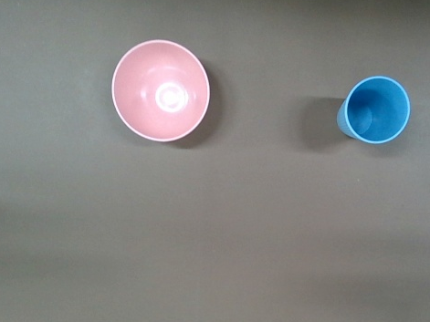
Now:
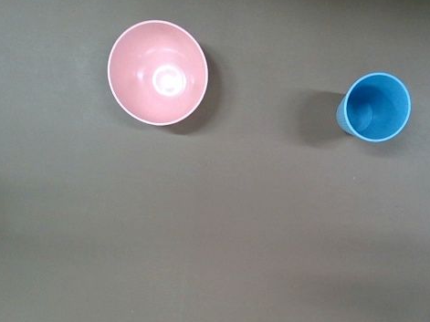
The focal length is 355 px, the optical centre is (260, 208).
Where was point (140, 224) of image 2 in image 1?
[151, 239]
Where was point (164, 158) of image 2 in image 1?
[171, 172]
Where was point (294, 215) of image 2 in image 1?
[302, 220]
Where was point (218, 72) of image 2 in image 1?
[219, 86]
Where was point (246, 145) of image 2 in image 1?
[250, 155]
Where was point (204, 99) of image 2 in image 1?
[207, 113]
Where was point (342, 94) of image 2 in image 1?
[342, 99]
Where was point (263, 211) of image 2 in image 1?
[271, 218]
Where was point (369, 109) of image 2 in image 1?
[369, 111]
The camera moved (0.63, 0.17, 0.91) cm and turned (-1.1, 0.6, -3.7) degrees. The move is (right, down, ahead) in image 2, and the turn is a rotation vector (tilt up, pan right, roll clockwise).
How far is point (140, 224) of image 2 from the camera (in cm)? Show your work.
Same point in image 1: (151, 239)
Lens distortion: small
With the camera's turn undone = (151, 239) rotated by (1.1, -0.6, 3.7) degrees = (146, 225)
Shift in x = 146 − 140 = 6 px, too small to triangulate
Depth by eye ≈ 56.5 cm
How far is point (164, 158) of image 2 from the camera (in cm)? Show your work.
Same point in image 1: (171, 172)
Lens distortion: small
With the camera's turn undone = (171, 172) rotated by (1.1, -0.6, 3.7) degrees = (170, 159)
Shift in x = 170 − 164 = 6 px, too small to triangulate
Depth by eye ≈ 54.7 cm
